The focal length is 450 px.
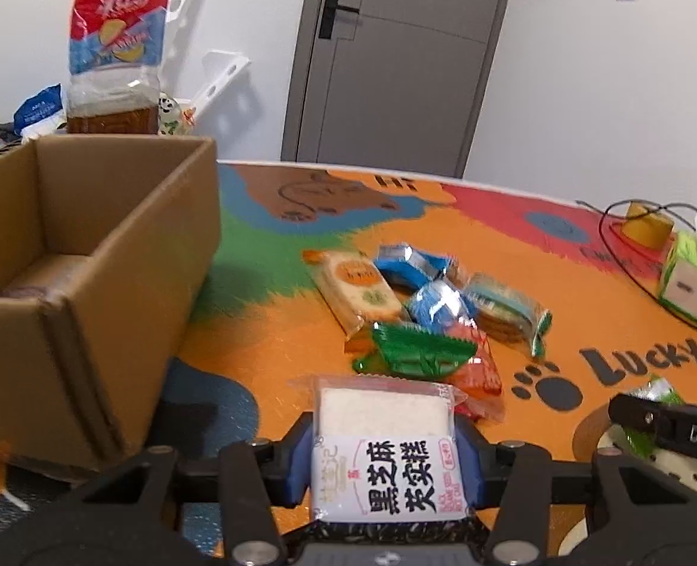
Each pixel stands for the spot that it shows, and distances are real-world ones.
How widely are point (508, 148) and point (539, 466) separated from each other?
5.927 feet

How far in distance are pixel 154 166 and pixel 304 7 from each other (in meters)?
1.687

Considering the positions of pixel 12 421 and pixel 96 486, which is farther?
pixel 12 421

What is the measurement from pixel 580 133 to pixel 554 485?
143.7 cm

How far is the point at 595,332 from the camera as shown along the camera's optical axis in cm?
32.6

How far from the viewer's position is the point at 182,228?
21.5 cm

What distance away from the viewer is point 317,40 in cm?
166.7

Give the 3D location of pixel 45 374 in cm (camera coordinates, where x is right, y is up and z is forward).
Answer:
(-9.3, -2.5, 11.0)

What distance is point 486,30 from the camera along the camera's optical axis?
171.7 centimetres

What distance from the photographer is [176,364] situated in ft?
0.764

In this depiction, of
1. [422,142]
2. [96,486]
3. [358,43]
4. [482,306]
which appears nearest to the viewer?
[96,486]

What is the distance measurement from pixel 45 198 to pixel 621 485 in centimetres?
37.0

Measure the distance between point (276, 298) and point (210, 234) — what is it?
0.063 m

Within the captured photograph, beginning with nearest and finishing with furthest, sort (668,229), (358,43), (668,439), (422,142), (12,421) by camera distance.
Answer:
(12,421) < (668,439) < (668,229) < (358,43) < (422,142)

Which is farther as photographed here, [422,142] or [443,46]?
[422,142]

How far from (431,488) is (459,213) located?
17.04 inches

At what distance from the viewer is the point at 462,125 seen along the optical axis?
1.961m

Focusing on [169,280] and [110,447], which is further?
[169,280]

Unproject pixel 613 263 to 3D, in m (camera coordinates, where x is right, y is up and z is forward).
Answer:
(0.316, 0.029, 0.466)

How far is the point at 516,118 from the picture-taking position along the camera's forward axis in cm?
161.1

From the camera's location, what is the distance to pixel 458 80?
1842 mm

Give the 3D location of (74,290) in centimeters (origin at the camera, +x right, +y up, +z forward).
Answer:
(-7.9, -0.1, 11.0)

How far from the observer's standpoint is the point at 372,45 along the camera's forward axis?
171.1 cm
